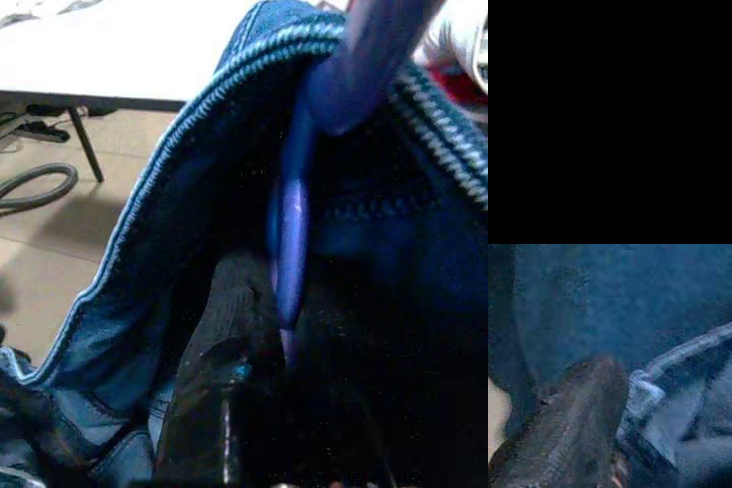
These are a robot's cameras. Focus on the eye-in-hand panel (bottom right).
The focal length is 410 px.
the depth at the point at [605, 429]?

8.6 centimeters

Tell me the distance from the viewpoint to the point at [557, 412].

7.5 centimeters

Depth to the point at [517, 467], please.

6.5 centimeters

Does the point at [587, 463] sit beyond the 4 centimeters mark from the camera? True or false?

True

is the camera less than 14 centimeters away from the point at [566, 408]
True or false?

True

